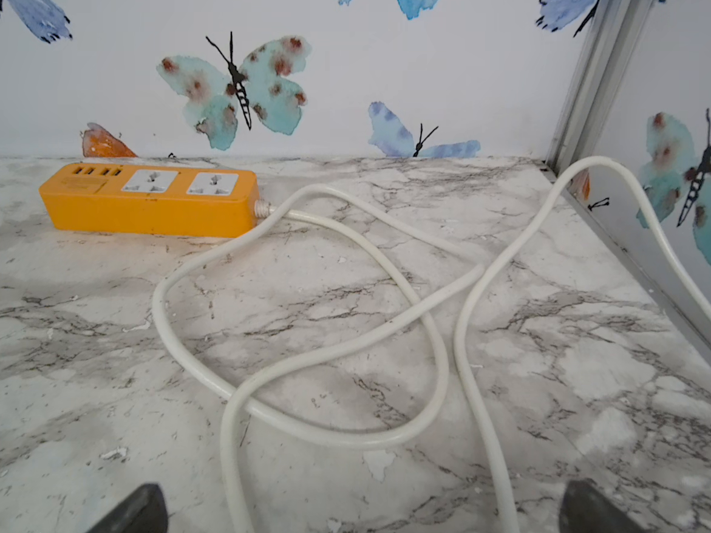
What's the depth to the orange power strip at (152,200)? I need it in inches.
12 inches.
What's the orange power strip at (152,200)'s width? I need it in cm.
6 centimeters.
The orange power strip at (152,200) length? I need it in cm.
16 centimeters.
